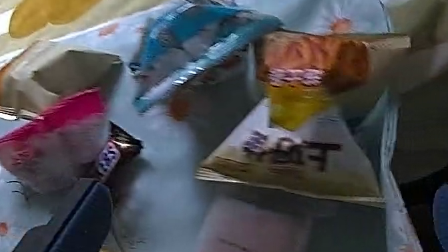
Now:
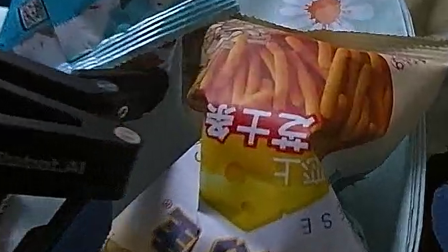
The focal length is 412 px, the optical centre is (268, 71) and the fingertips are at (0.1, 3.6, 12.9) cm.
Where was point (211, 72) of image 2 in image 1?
[271, 56]
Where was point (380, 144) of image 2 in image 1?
[364, 88]
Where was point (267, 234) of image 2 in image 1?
[302, 130]
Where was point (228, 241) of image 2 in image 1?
[283, 138]
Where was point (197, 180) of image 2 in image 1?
[267, 111]
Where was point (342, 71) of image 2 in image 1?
[338, 49]
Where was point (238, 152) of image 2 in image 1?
[287, 91]
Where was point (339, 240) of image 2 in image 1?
[340, 132]
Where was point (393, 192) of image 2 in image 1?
[380, 124]
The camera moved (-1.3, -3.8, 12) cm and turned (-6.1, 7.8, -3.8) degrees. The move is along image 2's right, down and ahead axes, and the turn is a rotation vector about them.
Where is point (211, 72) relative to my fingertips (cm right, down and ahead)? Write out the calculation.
In image 1: (271, 56)
Lens distortion: small
Without the rotation = (271, 56) rotated by (6.1, -7.8, 3.8) degrees = (217, 10)
Shift in y = 10 − 72 = -62 px
Pixels from centre = 10 − 71 = -61 px
Depth = (focal length × move down − pixels from centre × move ahead) / shift = (412 × (-3.8) − (-61) × 12) / (-62) = (-1565.6 − (-732)) / (-62) = -833.6 / (-62) = 13.4 cm
Right of the camera = (x − centre x) × depth / focal length = (211 − 268) × 13.4 / 412 = -1.9 cm
Down from the camera = (y − centre y) × depth / focal length = (72 − 71) × 13.4 / 412 = 0.0 cm
From the fingertips = (right, down, depth) − fingertips = (-1.9, 0.0, 13.4) − (0.1, 3.6, 12.9) = (-2.0, -3.6, 0.5) cm
If I closed now, would that point be between the fingertips? no
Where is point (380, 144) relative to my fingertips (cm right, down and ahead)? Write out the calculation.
In image 1: (364, 88)
Lens distortion: small
Without the rotation = (364, 88) rotated by (6.1, -7.8, 3.8) degrees = (307, 49)
Shift in y = 49 − 144 = -95 px
Pixels from centre = 49 − 71 = -22 px
Depth = (focal length × move down − pixels from centre × move ahead) / shift = (412 × (-3.8) − (-22) × 12) / (-95) = (-1565.6 − (-264)) / (-95) = -1301.6 / (-95) = 13.7 cm
Right of the camera ≈ 3.9 cm
Down from the camera ≈ 2.5 cm
From the fingertips = (right, down, depth) − fingertips = (3.9, 2.5, 13.7) − (0.1, 3.6, 12.9) = (3.8, -1.1, 0.8) cm
If I closed now, would that point be between the fingertips? maybe
